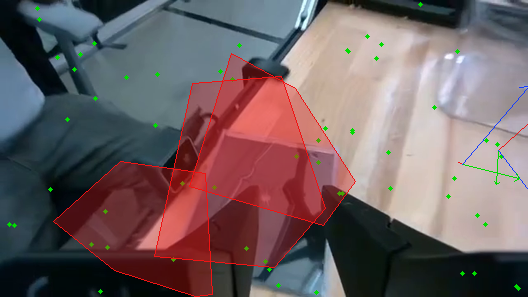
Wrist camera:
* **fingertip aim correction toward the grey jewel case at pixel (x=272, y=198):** 0.4 cm to the left / 7.5 cm down
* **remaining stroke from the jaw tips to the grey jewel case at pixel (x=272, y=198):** 12.4 cm
